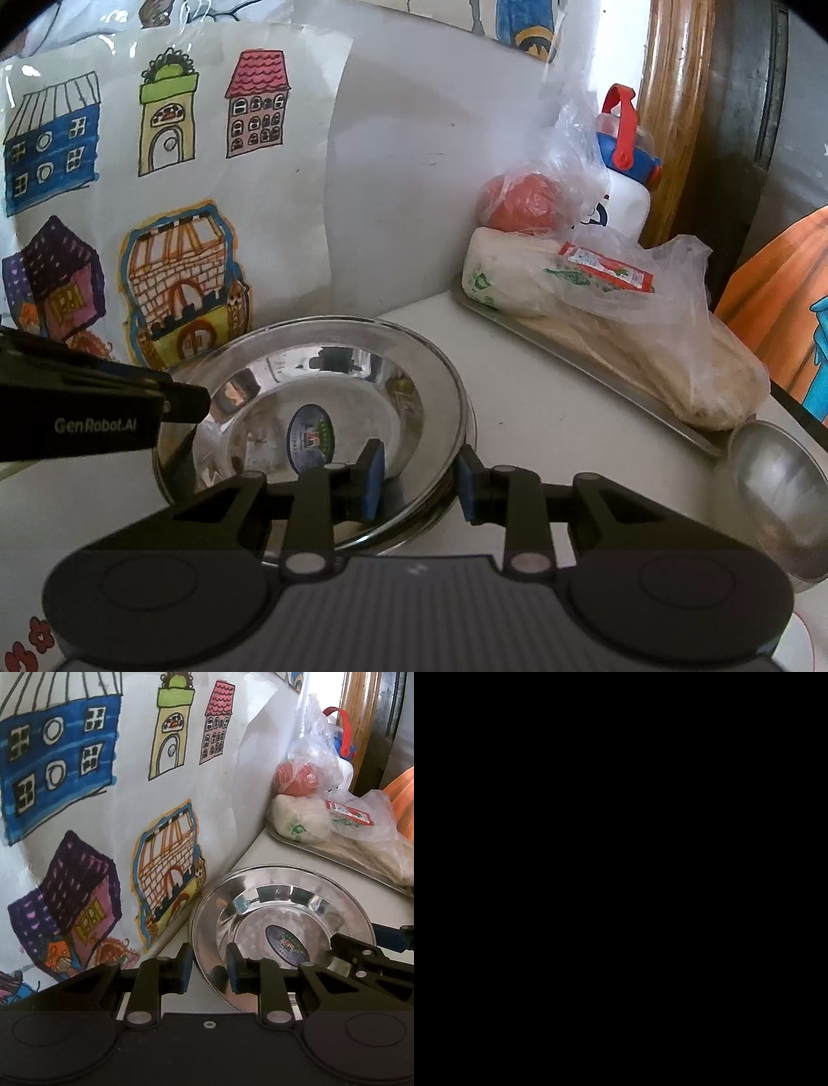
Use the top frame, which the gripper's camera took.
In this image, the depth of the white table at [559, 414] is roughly 24.7 cm.
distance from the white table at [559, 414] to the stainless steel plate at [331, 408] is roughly 15.0 cm
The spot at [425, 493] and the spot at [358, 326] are 10.9 cm apart.
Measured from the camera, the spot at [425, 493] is 13.3 cm away.
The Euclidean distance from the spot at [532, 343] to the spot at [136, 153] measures 30.5 cm.
